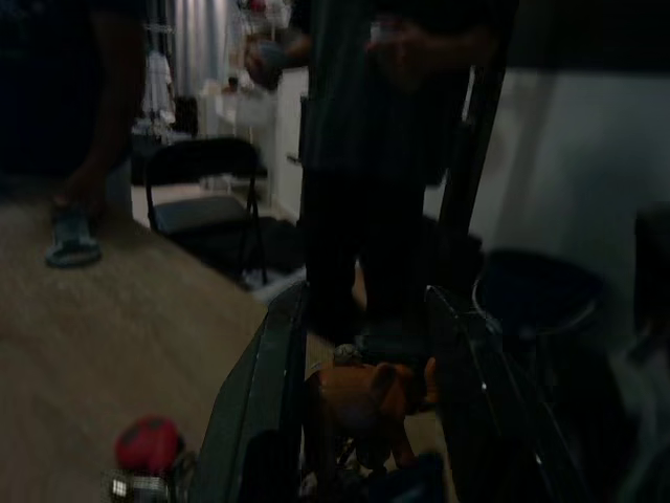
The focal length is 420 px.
Could you figure out which of point (82, 394) and point (193, 355) is farther away? point (193, 355)
Could you figure out which of point (337, 138) and point (66, 443) is farther away? point (337, 138)
Could you figure out which of point (314, 73) and point (274, 349) is farther away? point (314, 73)
How long would a straight line from point (82, 394) to point (66, 443) be? [cm] 5.1 centimeters
How far does point (554, 451) lie from the point of view of this shot? [cm] 6.4 centimeters
Point (314, 73) and point (274, 349): distance? [cm] 90.9 centimeters
